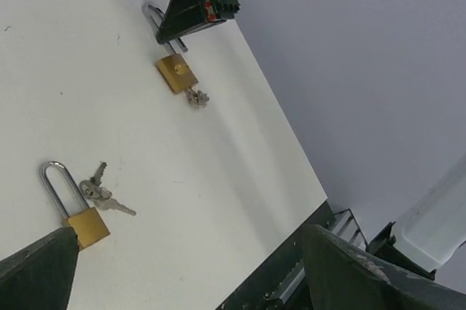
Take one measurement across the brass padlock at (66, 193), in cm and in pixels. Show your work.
Actual size ≈ 7.4 cm
Edge pixels: (49, 162), (94, 242)
Size in the image = √((94 - 49)² + (242 - 162)²) = 92 px
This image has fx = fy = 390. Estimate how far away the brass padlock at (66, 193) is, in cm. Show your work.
Depth = focal length · actual size / size in the image = 390 · 7.4 / 92 = 31.4 cm
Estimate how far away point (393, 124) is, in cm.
69.7
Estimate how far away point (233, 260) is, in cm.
43.1
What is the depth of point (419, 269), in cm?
41.4
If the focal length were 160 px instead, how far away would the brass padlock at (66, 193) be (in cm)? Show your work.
Depth = focal length · actual size / size in the image = 160 · 7.4 / 92 = 12.9 cm
